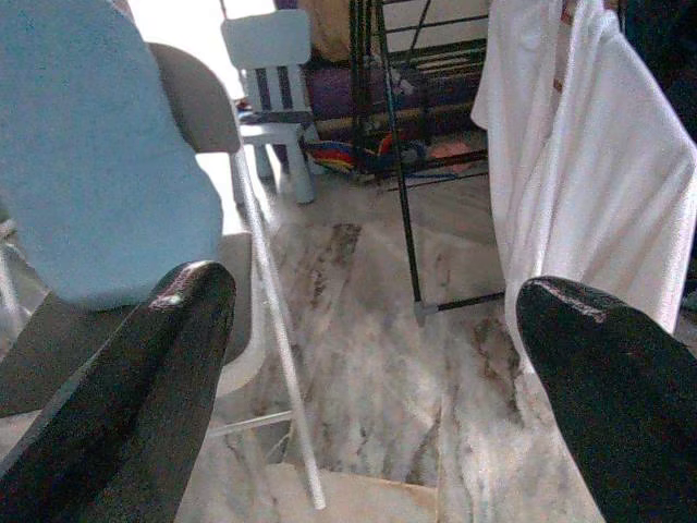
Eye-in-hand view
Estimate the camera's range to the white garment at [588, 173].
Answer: 495 millimetres
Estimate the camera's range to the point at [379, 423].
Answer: 937 millimetres
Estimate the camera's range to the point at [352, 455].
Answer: 889 millimetres
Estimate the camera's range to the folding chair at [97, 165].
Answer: 614 millimetres
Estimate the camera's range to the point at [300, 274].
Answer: 1362 millimetres
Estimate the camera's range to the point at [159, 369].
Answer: 65 millimetres
